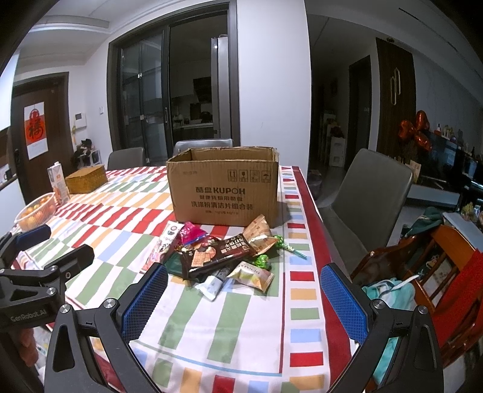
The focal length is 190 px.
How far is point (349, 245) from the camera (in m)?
0.703
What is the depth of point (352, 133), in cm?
284.5
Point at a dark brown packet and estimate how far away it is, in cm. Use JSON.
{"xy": [220, 253], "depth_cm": 29.2}
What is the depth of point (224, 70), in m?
1.352
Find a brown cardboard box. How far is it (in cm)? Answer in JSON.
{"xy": [217, 186], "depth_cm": 36.8}
